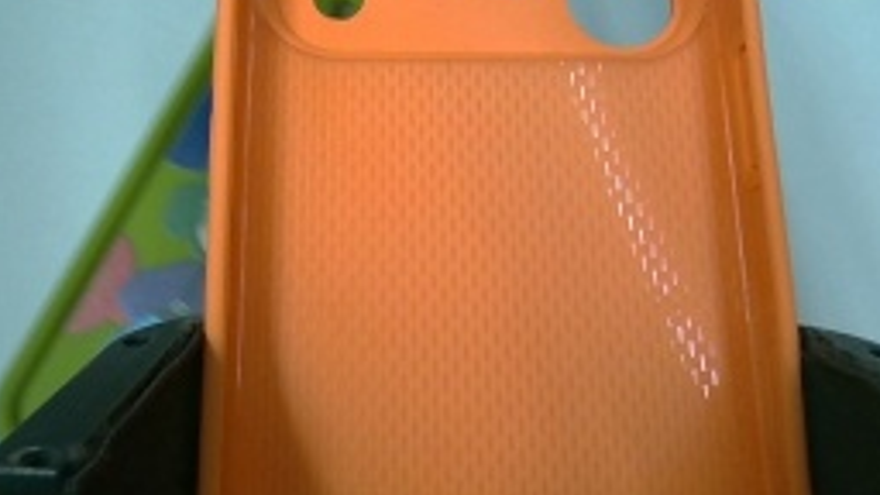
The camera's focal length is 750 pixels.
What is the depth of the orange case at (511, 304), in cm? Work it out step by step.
Physical span ≈ 6.9 cm
Opposite edges: (207, 304), (788, 304)
Span in pixels = 788 − 207 = 581 px
Depth = focal length × physical span ÷ span in pixels = 750 × 6.9 ÷ 581 = 8.9 cm
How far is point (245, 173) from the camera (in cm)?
9.5
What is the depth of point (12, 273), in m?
0.19
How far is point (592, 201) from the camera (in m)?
0.10
